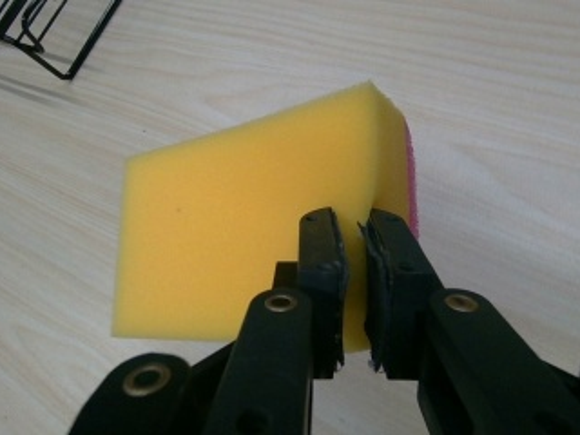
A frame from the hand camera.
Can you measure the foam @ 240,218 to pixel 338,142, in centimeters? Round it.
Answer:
5
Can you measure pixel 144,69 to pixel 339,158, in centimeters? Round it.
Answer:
22
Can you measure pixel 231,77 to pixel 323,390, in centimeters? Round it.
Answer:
20
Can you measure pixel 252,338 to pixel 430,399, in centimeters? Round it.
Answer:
3
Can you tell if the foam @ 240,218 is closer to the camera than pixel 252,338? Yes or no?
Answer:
no
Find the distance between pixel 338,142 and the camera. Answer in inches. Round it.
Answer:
5
